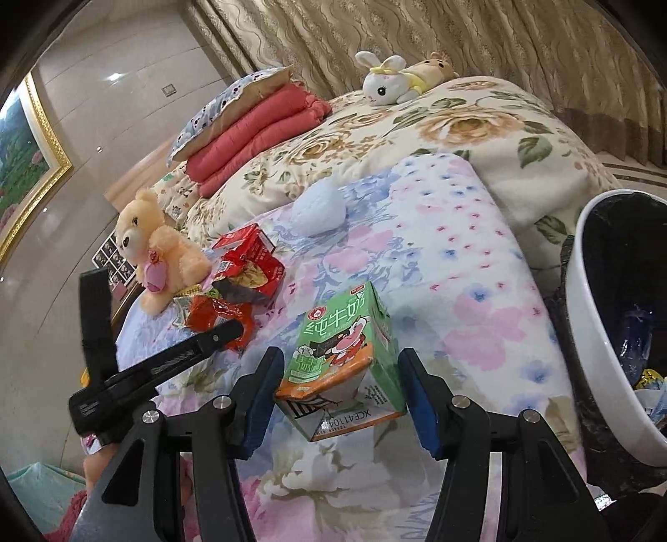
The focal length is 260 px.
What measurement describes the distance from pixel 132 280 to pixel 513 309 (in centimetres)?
124.3

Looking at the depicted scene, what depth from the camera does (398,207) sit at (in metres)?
0.268

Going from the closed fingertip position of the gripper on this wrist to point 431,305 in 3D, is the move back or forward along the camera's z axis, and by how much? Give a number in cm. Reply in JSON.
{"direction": "forward", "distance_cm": 3.8}

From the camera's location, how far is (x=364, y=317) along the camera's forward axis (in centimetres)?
11.1

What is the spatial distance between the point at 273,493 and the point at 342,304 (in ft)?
0.410

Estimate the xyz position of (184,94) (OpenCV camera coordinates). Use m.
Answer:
(-1.025, -1.267, 1.098)

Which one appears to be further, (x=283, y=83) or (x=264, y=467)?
(x=283, y=83)

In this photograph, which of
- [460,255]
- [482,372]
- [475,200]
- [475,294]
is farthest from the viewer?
[475,200]

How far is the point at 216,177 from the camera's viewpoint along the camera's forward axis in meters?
0.829

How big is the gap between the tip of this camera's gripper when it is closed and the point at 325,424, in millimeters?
40

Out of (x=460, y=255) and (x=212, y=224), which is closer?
(x=460, y=255)

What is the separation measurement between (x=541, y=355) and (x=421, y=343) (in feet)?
0.255

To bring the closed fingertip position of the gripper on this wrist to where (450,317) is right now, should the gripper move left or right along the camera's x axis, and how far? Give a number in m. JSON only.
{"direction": "right", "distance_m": 0.071}

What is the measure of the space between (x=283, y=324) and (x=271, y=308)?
33 mm

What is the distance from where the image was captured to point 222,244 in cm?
32.9

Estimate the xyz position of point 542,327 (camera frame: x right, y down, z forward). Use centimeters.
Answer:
(12.2, 2.5, 11.7)

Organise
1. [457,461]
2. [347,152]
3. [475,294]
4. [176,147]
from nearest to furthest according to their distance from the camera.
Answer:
[457,461], [475,294], [347,152], [176,147]

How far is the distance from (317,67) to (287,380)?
5.543 ft

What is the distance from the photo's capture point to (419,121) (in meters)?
0.373

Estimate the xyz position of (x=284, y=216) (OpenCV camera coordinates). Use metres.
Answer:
(-0.087, -0.110, 0.388)

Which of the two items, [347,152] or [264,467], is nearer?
[264,467]

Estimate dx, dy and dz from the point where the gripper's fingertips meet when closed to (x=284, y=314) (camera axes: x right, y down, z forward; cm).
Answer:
(-5.3, -0.9, 10.8)

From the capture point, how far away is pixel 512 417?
0.064 metres

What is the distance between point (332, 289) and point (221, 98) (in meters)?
0.894

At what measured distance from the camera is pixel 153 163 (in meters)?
0.985

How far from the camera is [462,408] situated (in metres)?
0.070

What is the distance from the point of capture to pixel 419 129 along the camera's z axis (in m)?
0.361
